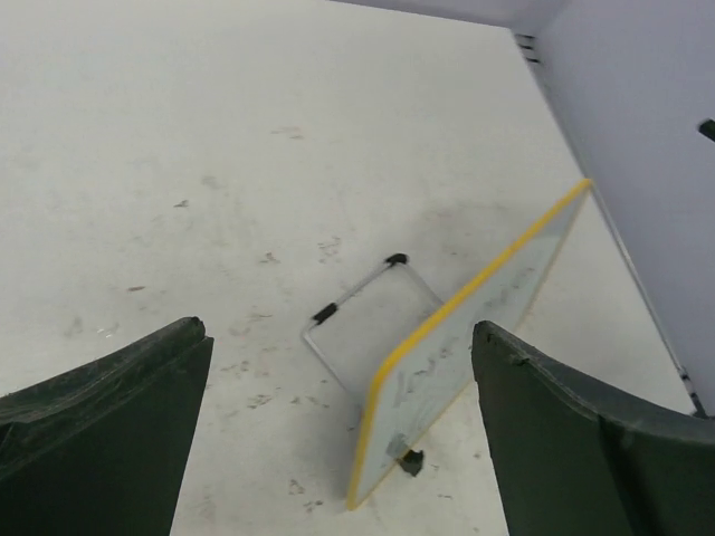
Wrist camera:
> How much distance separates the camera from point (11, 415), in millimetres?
72 mm.
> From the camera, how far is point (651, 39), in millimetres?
778 mm.
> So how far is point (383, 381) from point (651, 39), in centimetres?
81.1 cm.
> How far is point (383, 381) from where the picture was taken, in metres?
0.266 m.
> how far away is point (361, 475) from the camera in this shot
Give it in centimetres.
35.0 cm.
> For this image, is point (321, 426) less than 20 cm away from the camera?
No.
